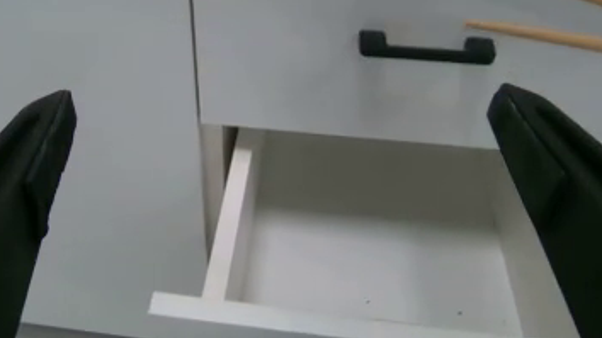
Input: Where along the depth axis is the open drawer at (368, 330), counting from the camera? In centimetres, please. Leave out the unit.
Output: 38.0
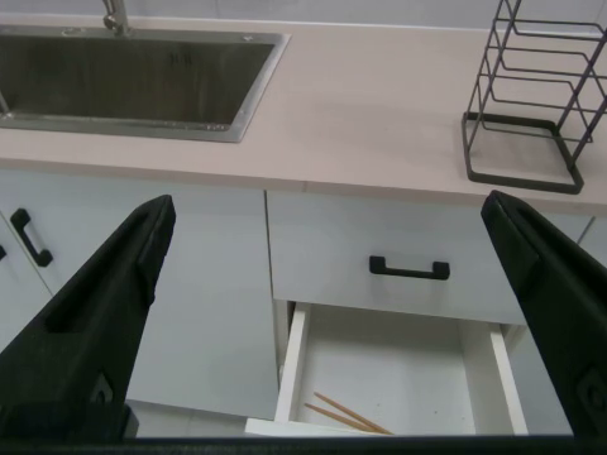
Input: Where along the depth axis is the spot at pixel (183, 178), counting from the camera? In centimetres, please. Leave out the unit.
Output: 46.1
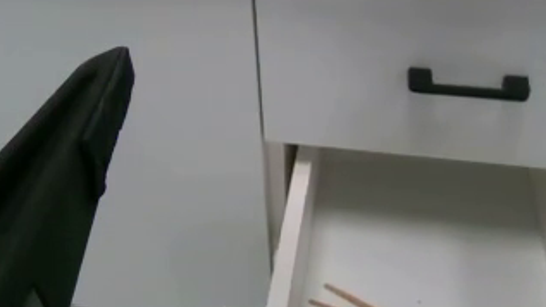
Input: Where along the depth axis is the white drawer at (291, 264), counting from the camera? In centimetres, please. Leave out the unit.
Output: 51.6
